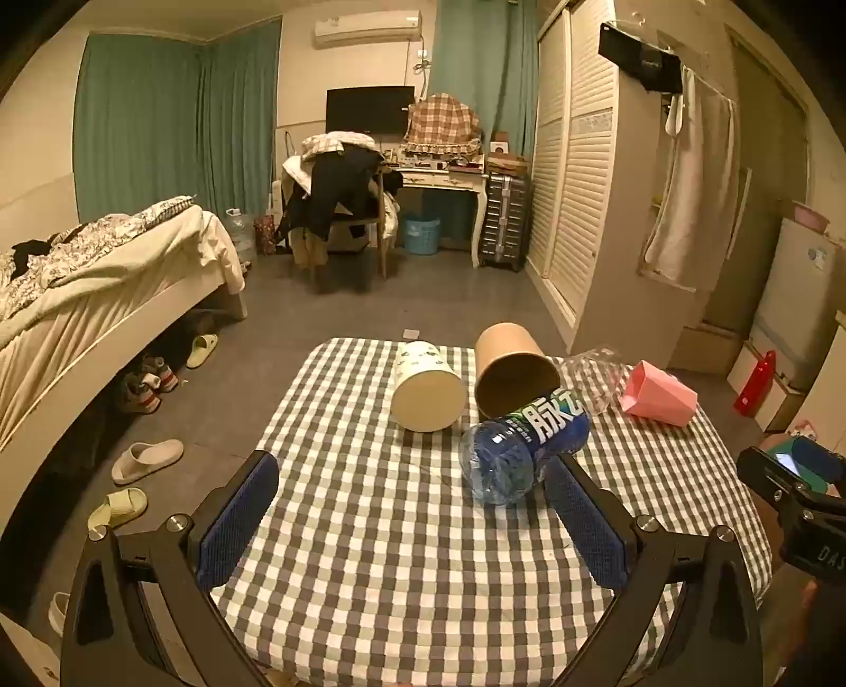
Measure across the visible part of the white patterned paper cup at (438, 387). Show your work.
Real size ~ 6.9 cm
Edge pixels: (393, 385), (467, 389)
Apparent size = sqrt((467 - 393)**2 + (389 - 385)**2) = 74 px
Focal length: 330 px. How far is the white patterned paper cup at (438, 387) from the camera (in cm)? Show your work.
Depth = focal length * real size / apparent size = 330 * 6.9 / 74 = 30.8 cm
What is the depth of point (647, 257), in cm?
103.8
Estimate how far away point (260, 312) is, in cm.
163.2
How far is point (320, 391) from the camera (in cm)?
35.8
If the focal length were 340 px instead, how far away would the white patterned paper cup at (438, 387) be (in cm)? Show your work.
Depth = focal length * real size / apparent size = 340 * 6.9 / 74 = 31.7 cm
